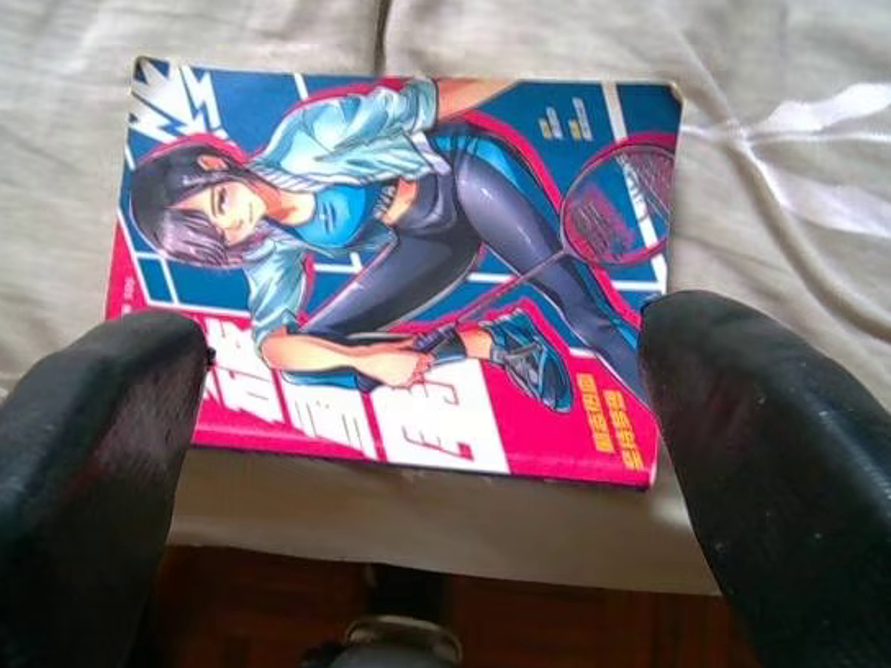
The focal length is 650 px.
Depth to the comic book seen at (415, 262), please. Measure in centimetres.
About 24.8 cm from the camera.

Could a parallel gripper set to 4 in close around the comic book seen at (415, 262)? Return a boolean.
false

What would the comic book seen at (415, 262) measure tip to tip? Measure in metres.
Estimated 0.211 m.

